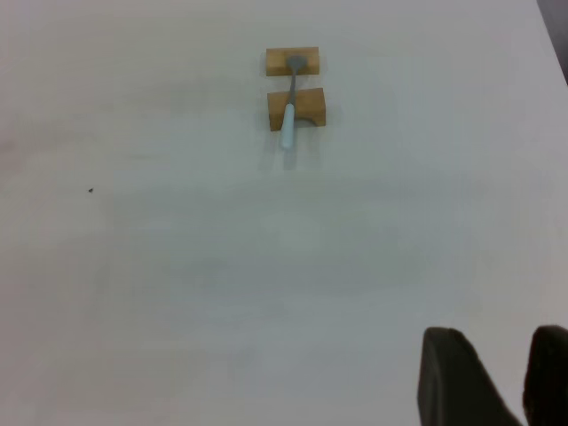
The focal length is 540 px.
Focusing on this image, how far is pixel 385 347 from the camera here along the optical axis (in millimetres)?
465

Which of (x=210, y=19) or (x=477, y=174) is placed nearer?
(x=477, y=174)

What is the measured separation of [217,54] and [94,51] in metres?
0.150

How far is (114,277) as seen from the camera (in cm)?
51.0

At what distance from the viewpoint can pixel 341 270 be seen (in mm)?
502

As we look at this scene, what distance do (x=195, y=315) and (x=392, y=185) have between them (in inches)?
9.12

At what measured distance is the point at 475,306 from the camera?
47.8 centimetres

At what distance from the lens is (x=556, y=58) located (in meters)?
0.611

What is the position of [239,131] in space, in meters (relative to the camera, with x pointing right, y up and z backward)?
(-0.044, 0.094, -0.587)

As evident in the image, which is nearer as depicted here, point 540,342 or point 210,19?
point 540,342

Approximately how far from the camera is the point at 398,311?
47.9cm

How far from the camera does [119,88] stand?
62.6 centimetres

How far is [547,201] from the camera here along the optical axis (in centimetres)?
52.7

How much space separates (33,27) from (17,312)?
38.1 centimetres

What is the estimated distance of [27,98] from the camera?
2.049 feet

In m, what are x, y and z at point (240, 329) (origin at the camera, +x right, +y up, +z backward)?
(-0.035, -0.099, -0.479)

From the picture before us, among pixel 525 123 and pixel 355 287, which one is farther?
pixel 525 123

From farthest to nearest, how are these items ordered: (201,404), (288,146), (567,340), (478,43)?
(478,43) → (288,146) → (201,404) → (567,340)

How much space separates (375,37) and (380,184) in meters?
0.206

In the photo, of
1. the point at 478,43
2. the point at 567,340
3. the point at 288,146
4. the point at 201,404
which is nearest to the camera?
the point at 567,340

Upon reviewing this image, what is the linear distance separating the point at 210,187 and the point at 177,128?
8.9 centimetres

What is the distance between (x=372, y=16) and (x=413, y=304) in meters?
0.371

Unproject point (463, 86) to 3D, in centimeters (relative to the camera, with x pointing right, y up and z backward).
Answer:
(20.4, 14.5, -60.2)
